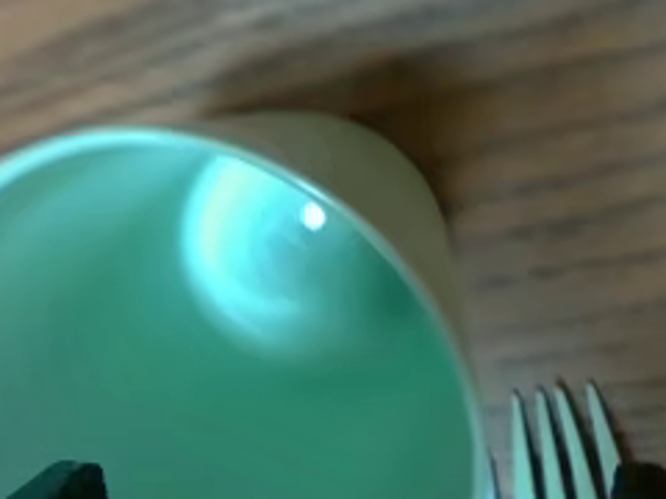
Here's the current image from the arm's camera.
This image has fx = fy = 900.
> I need to know which is nearer the camera, the surface at x=129, y=480 or the surface at x=4, y=95.
the surface at x=129, y=480
> I need to know which is nearer the camera, the surface at x=56, y=347 or the surface at x=475, y=334.
the surface at x=56, y=347
> how far away is the surface at x=306, y=259 from the camera in this shot
In mm, please.
187 mm
> Report the depth value at the surface at x=509, y=298. In mm, please.
187 mm
> depth of the surface at x=348, y=331
In mm, please.
187 mm
> From the surface at x=56, y=347, how far is the surface at x=509, y=298? In mm, please.
91 mm
